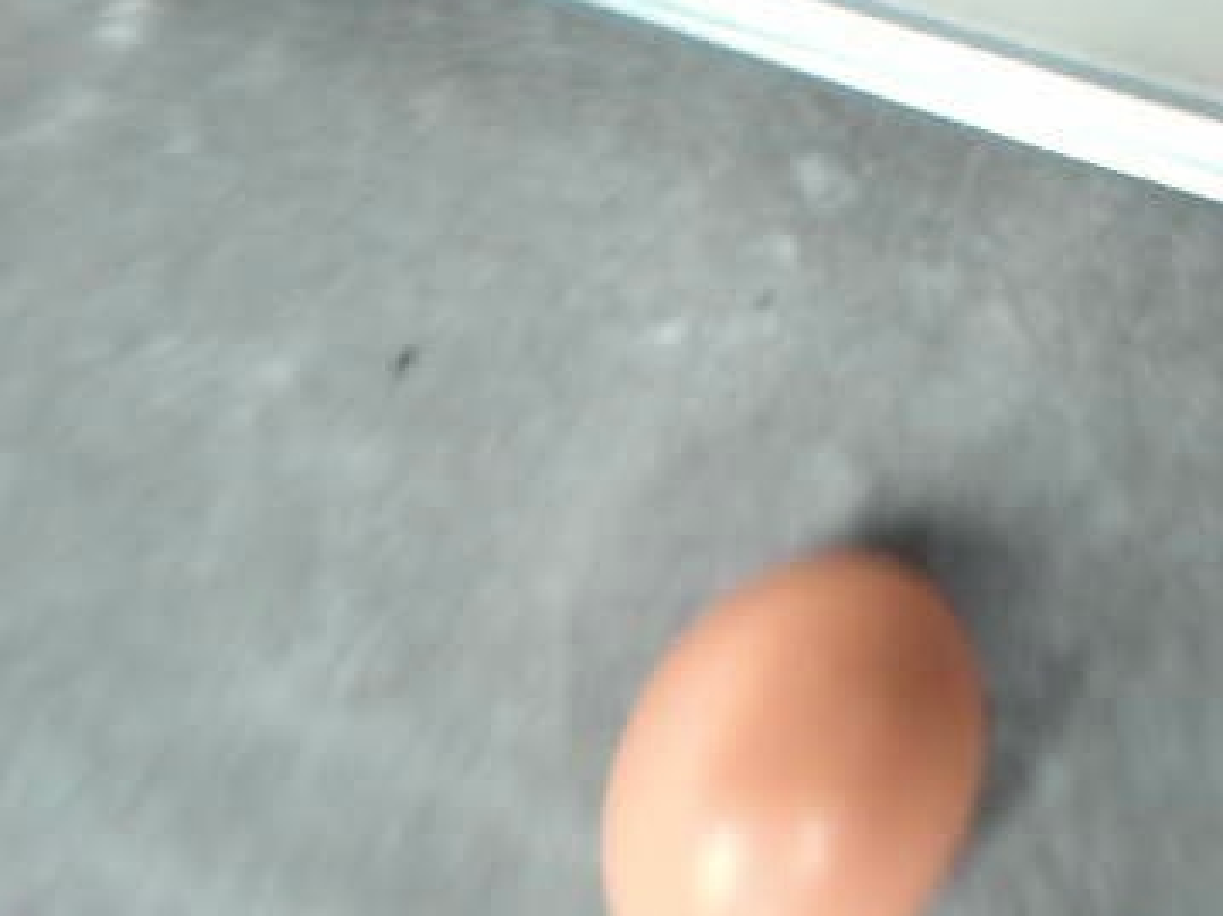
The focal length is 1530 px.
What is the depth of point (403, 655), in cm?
23.1
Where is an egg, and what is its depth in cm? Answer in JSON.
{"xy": [798, 761], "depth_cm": 17.9}
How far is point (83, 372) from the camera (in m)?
0.253
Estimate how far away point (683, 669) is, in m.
0.190
